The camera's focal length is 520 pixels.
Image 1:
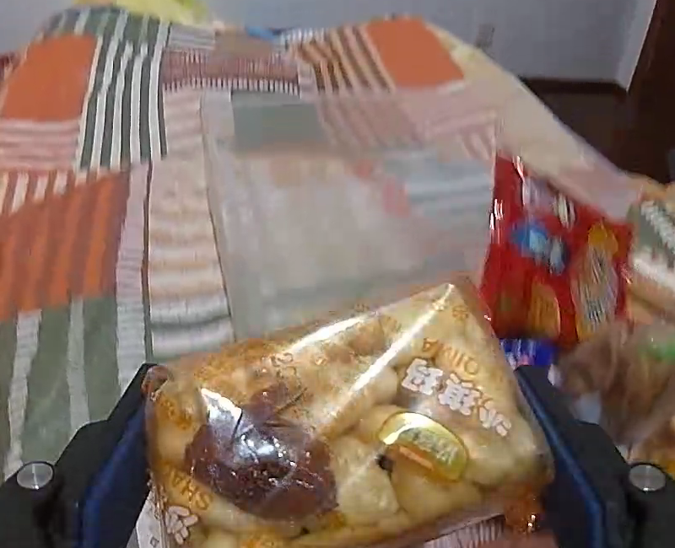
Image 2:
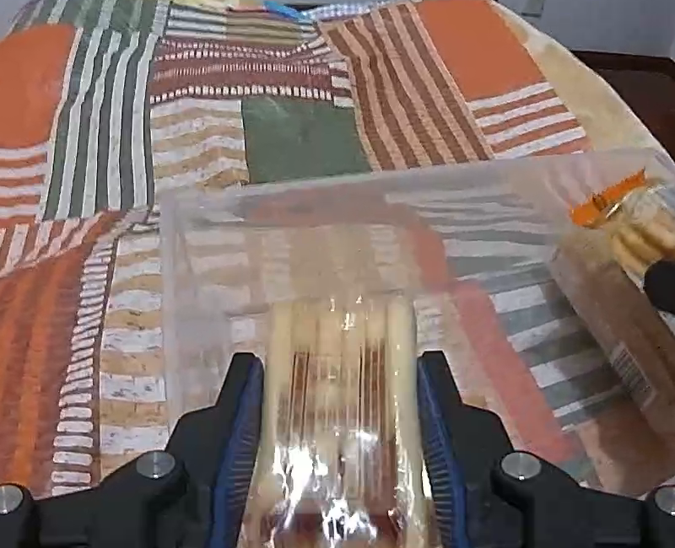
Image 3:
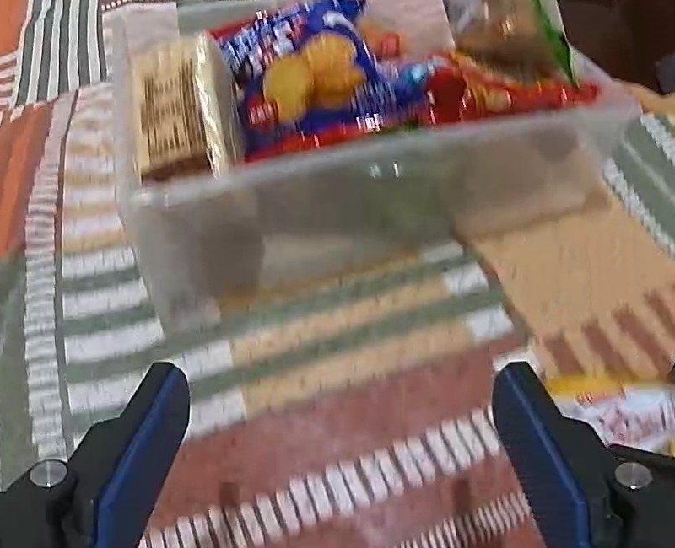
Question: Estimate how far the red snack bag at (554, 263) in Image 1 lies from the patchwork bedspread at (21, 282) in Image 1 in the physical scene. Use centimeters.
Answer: 31.2

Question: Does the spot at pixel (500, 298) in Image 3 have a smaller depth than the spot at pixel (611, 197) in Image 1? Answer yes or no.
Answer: yes

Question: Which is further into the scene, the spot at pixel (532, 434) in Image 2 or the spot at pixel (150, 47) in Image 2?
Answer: spot at pixel (150, 47) in Image 2

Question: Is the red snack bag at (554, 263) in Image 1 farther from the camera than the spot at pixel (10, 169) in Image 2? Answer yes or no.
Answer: no

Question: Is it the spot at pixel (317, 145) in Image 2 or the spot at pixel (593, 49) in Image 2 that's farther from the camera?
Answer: spot at pixel (593, 49) in Image 2

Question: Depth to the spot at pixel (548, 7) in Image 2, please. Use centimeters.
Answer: 151.7

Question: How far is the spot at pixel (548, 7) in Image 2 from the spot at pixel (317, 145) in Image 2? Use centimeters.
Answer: 154.5

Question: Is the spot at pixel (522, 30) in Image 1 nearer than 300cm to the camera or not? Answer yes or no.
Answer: yes

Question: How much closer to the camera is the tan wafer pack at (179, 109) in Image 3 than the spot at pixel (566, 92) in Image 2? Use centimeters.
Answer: 29.5

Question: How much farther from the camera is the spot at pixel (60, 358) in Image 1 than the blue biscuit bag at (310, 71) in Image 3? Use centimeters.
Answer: 5.0

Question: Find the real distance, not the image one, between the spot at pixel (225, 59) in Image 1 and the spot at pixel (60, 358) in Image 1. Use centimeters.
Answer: 52.9

